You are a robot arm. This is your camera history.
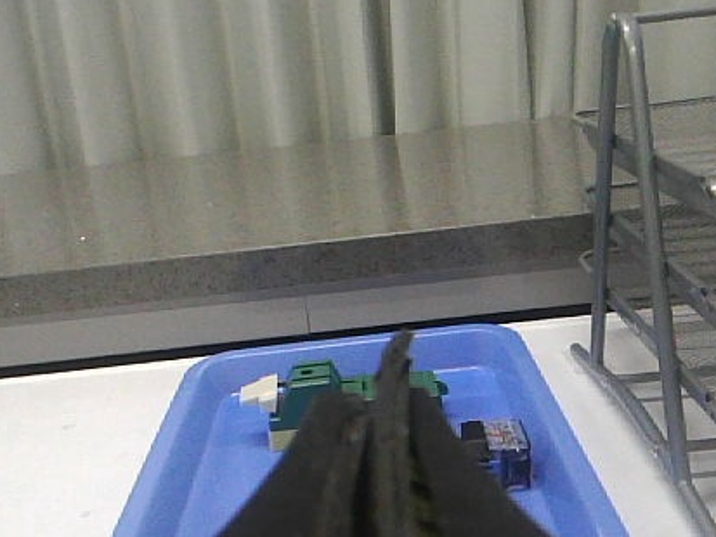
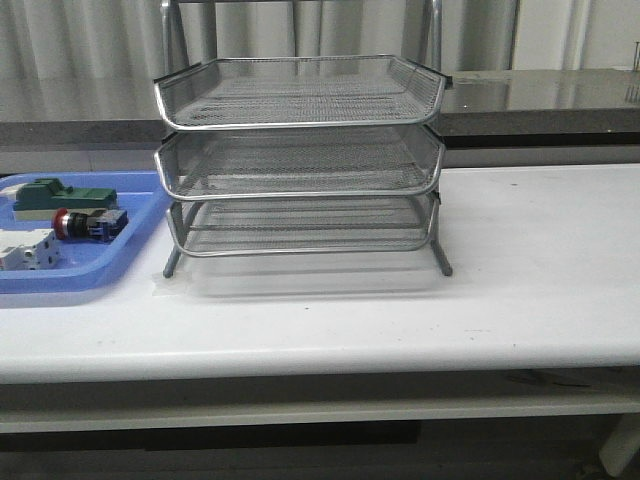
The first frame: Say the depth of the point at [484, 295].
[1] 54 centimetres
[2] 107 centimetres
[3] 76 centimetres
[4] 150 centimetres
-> 3
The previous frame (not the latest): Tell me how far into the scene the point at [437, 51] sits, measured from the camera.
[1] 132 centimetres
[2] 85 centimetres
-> 1
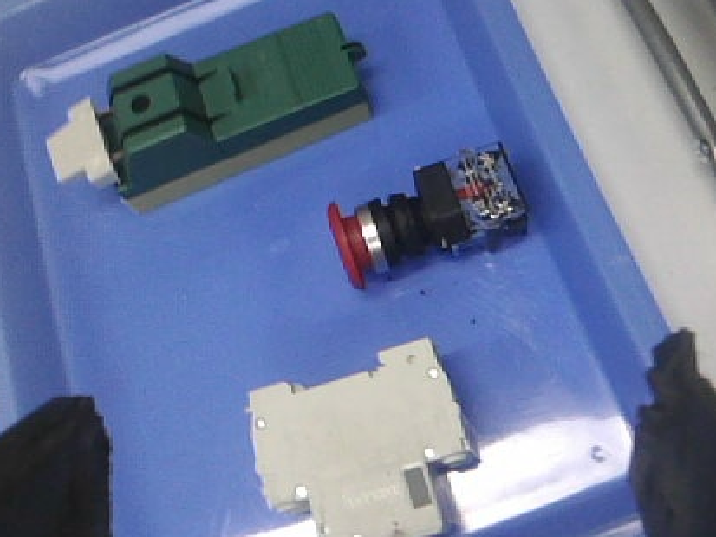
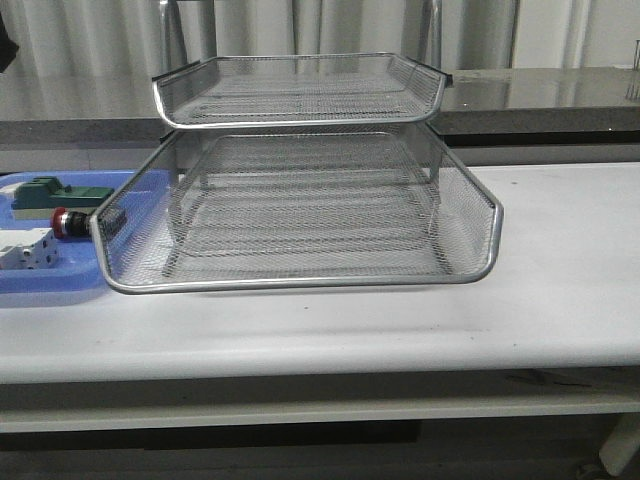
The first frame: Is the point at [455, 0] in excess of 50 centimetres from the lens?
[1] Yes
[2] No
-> 1
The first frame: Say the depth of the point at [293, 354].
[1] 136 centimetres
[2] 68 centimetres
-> 2
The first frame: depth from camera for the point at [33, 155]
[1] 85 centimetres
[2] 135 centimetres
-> 2
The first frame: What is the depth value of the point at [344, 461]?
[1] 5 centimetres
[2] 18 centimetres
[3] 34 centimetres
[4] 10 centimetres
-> 4
